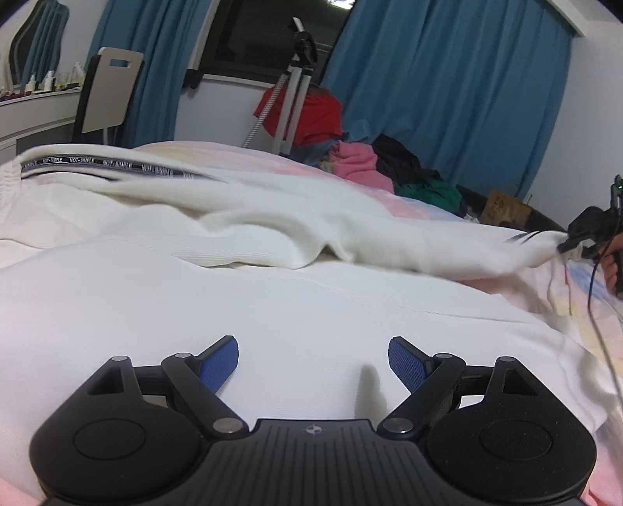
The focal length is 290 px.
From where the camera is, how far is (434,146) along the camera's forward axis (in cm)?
152.7

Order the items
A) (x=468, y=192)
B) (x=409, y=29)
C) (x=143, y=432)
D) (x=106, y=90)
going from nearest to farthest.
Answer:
1. (x=143, y=432)
2. (x=106, y=90)
3. (x=409, y=29)
4. (x=468, y=192)

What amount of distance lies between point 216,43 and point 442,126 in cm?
147.2

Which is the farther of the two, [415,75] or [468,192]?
[468,192]

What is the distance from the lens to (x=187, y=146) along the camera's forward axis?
0.499 metres

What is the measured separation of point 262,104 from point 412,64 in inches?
35.30

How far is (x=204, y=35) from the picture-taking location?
1.228m

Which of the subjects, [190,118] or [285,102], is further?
[190,118]

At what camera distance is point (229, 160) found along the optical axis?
486 millimetres

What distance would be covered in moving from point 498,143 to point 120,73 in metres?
2.078

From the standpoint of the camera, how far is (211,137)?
59.99 inches

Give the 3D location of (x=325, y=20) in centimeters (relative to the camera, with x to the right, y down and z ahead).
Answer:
(8.3, -146.0, 123.3)

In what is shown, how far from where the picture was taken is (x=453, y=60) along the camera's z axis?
122.1cm

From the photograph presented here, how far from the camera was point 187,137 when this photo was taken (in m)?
1.512

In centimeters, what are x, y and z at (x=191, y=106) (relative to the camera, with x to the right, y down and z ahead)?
(-71.5, -96.6, 142.0)

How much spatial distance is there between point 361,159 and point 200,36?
1244 mm

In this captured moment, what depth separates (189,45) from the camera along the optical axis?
3.772 ft
